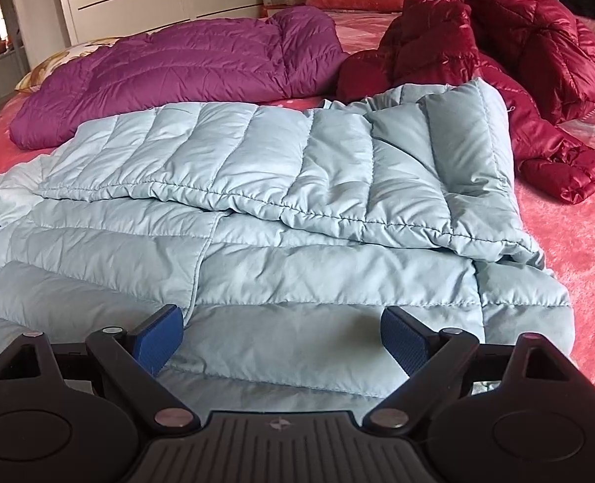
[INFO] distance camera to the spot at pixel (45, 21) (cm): 169.1
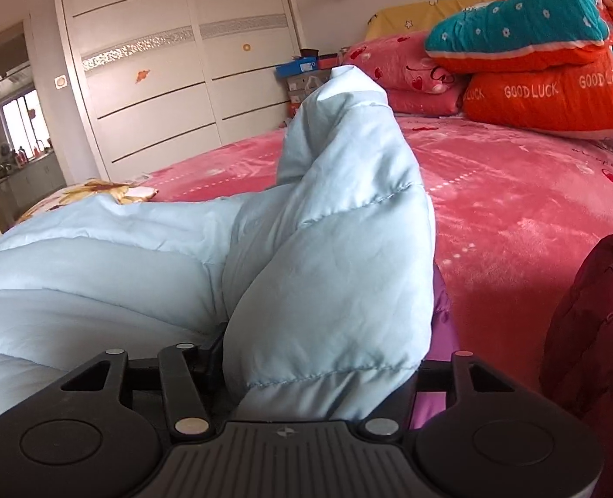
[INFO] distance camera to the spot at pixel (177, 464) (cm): 4.3
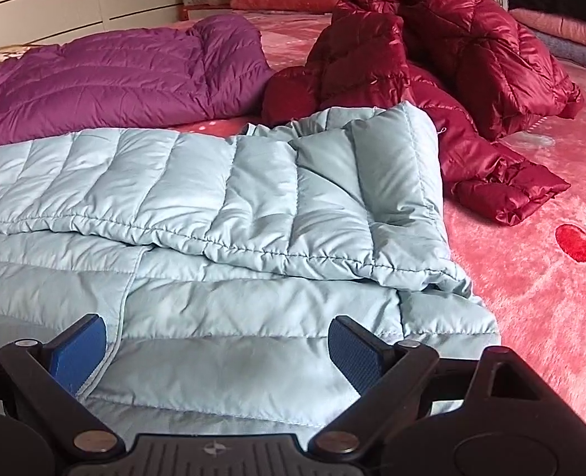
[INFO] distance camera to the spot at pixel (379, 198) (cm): 27.9
